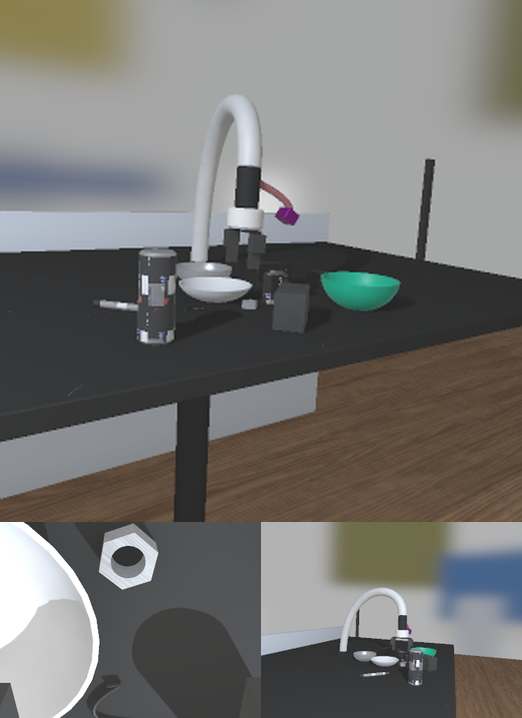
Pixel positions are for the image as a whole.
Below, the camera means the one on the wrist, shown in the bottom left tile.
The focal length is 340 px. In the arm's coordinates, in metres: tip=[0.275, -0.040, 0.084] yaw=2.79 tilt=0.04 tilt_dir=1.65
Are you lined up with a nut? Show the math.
Nut: pixel (133, 571)
Where the gripper would land: (124, 586)
Offset right in the picture ≈ 0.004 m
Offset up in the picture ≈ 0.011 m
Picture right, in the arm's axes = (cos(yaw), sin(yaw)) = (cos(2.79), sin(2.79)) = (-0.939, 0.344)
Picture up, in the arm's axes = (-sin(yaw), cos(yaw)) = (-0.344, -0.939)
Move = offset right × picture right + offset up × picture up = 0.004 × (-0.939, 0.344) + 0.011 × (-0.344, -0.939) = (-0.008, -0.009) m
Target = tip + move = (0.275, -0.040) + (-0.008, -0.009) = (0.267, -0.049) m
Distance to move = √((-0.008)² + (-0.009)²) = 0.012 m
Lined up (within 0.02 m)? 0.012 < 0.02, so yes
